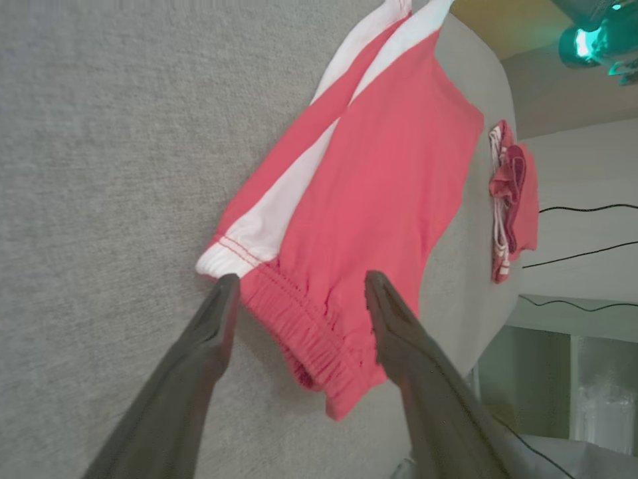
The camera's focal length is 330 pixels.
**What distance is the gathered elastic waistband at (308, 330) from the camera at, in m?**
Around 0.15m.

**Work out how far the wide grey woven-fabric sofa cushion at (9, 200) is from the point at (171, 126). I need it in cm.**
About 6cm apart.

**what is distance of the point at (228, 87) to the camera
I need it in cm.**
Approximately 15cm.

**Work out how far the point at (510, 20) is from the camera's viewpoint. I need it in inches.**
About 24in.

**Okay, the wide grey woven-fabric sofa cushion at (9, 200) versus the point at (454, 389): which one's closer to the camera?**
Looks like the point at (454, 389).

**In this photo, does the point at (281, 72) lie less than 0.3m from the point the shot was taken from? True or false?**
True.

